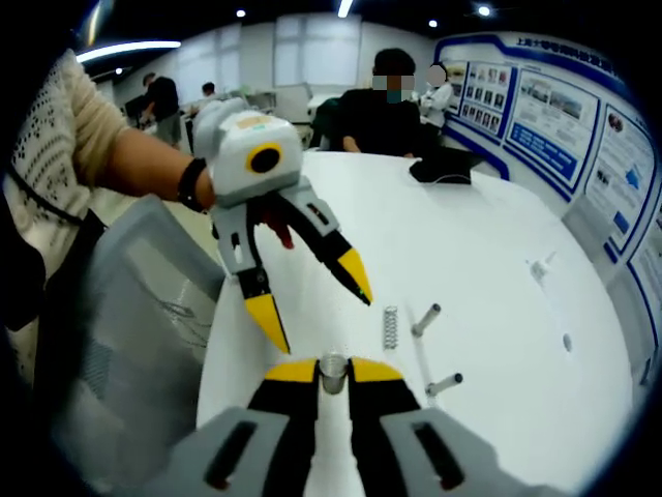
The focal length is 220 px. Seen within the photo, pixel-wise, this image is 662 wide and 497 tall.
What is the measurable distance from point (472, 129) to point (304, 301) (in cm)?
356.8

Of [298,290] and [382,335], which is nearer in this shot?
[382,335]

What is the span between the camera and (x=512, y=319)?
24.9 centimetres

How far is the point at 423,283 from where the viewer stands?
11.64 inches

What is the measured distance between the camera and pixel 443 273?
1.020ft

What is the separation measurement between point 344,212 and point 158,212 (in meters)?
0.31

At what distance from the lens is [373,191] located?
18.65 inches

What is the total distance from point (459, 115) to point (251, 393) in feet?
13.28

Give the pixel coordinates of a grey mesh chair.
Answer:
[145, 311]

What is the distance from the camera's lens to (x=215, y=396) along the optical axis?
170 millimetres

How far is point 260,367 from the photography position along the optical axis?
0.20 meters

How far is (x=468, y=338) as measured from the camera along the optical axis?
0.766ft

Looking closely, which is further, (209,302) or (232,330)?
(209,302)

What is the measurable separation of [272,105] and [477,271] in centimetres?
460.2

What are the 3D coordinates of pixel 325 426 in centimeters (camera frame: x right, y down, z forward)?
(-0.9, 16.5, 16.4)

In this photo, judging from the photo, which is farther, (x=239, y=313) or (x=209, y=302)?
(x=209, y=302)

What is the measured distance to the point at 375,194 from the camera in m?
0.46

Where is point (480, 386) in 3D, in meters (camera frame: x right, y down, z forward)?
(0.177, 0.159, 0.185)
